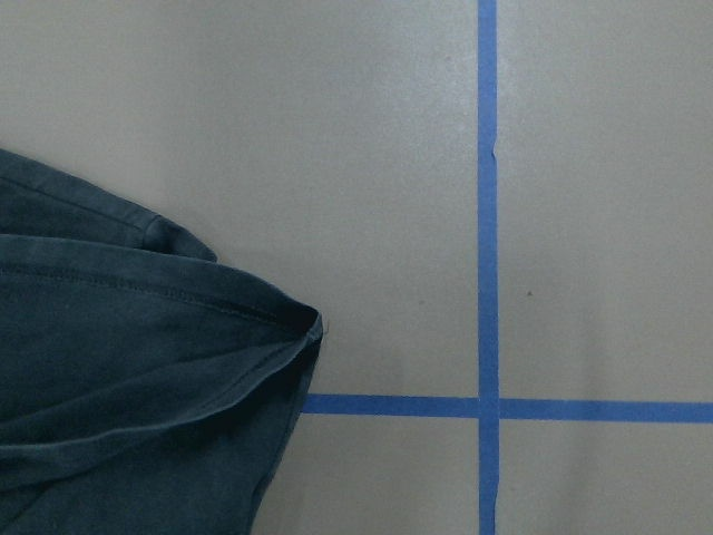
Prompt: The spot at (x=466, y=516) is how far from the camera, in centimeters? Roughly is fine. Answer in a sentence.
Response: Measured from the camera, the spot at (x=466, y=516) is 25cm away.

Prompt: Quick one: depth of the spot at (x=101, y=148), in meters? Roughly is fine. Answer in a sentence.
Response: The z-distance from the camera to the spot at (x=101, y=148) is 0.29m.

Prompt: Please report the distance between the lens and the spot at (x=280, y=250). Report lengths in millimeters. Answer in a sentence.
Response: The estimated depth of the spot at (x=280, y=250) from the camera is 272mm.

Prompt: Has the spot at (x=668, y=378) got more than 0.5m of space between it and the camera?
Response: no

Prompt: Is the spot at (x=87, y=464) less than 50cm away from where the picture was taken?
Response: yes

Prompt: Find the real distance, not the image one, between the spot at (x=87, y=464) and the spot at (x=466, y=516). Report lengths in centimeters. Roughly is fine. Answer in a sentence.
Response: Taking depth into account, the spot at (x=87, y=464) and the spot at (x=466, y=516) are 18cm apart.

